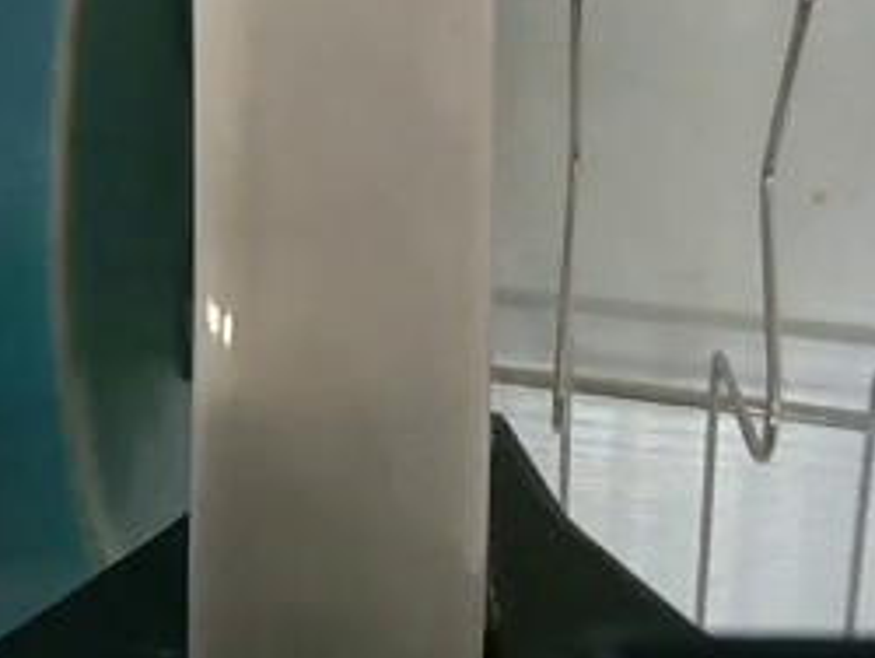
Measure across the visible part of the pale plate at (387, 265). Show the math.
Real span ≈ 1.5 cm
Edge pixels: (199, 265), (489, 266)
Span in the image = √((489 - 199)² + (266 - 265)²) = 290 px
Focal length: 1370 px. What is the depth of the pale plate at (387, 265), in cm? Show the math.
Depth = focal length · real span / span in the image = 1370 · 1.5 / 290 = 7.1 cm
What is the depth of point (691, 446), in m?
0.29
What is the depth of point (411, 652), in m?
0.07
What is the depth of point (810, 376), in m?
0.28
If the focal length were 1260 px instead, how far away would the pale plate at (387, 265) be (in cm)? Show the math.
Depth = focal length · real span / span in the image = 1260 · 1.5 / 290 = 6.5 cm
